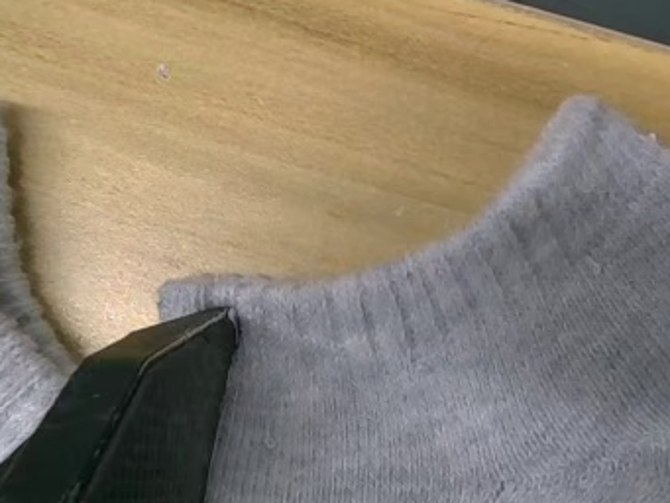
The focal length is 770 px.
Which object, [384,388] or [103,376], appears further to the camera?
[384,388]

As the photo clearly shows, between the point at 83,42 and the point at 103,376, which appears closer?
the point at 103,376

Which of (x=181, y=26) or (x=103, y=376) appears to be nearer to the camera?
(x=103, y=376)

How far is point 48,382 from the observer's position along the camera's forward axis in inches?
4.28

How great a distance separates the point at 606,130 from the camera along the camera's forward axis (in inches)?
3.99

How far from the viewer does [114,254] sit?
0.117 m

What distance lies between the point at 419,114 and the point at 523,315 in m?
0.034

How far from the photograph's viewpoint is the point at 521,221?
102 mm

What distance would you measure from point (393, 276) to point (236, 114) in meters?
0.035

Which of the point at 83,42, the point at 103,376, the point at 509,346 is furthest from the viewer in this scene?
the point at 83,42

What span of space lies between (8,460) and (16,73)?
0.071 meters

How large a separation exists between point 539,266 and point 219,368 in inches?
1.71

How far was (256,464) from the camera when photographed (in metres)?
0.102

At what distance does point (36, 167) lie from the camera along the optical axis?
0.391 ft

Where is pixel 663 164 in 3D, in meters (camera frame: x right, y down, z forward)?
(0.045, -0.012, 0.101)

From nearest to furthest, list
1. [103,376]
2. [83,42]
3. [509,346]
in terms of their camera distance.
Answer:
[103,376] → [509,346] → [83,42]

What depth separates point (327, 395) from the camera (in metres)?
0.105

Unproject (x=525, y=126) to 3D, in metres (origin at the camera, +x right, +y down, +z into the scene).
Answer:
(0.028, -0.018, 0.110)

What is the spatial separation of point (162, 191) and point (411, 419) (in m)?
0.050

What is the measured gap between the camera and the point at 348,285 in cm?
10.6

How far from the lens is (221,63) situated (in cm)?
11.9

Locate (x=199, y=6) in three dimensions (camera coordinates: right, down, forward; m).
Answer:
(-0.020, -0.037, 0.120)
